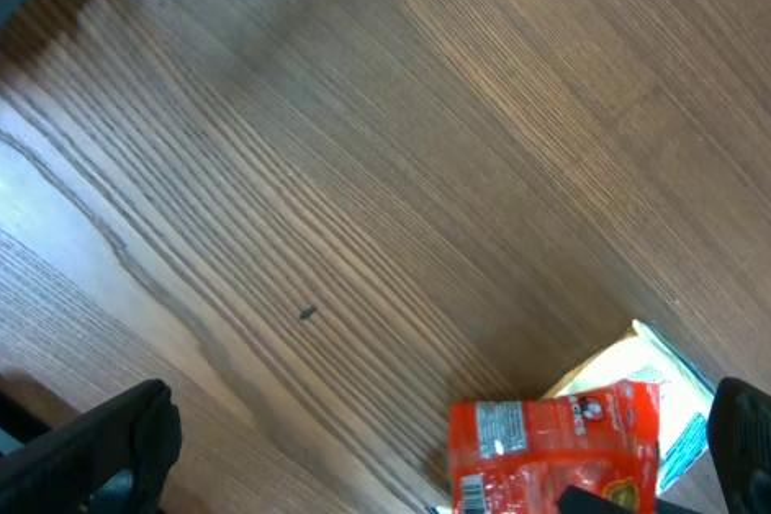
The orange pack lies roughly 28.1 cm from the fingertips.
